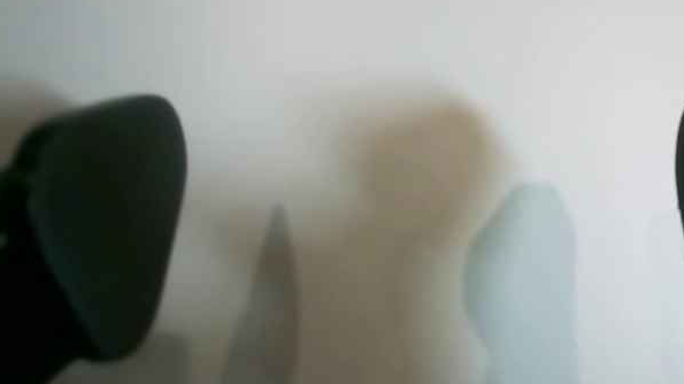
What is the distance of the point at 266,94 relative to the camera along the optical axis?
171 millimetres

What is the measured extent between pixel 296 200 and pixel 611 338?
3.48 inches

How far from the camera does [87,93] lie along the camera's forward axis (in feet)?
0.591

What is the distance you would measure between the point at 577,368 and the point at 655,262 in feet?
0.110

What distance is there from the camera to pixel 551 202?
0.156 meters

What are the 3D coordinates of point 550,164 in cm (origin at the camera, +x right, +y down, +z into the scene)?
(5.4, -0.7, 15.7)

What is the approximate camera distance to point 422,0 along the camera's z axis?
0.543 feet

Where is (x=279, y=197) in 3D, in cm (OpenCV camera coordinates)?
(-1.5, 0.1, 16.9)

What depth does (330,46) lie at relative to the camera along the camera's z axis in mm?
169

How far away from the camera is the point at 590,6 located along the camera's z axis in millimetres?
158

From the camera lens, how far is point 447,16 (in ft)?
0.539

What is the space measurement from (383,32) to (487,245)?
2.48 inches

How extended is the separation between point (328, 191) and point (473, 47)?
0.178ft

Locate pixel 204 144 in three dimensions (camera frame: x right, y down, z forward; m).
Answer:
(-0.035, -0.013, 0.174)

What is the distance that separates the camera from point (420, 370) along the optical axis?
0.160m

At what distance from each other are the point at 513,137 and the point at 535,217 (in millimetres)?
22

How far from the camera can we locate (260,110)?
0.171m
